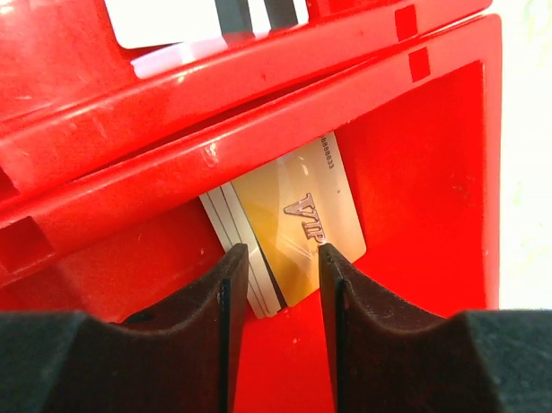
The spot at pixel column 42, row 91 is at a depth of 114 mm.
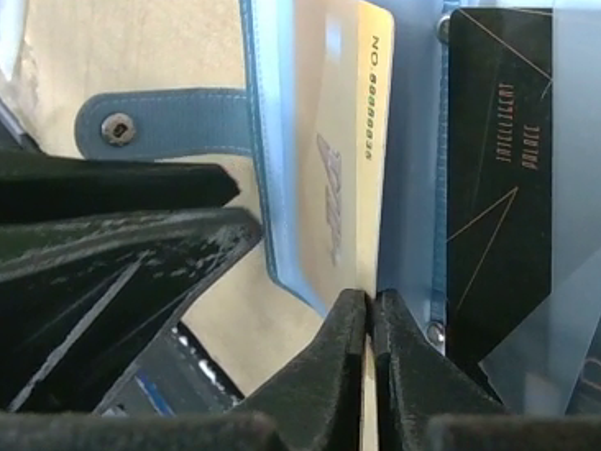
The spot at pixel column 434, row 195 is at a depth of 137 mm.
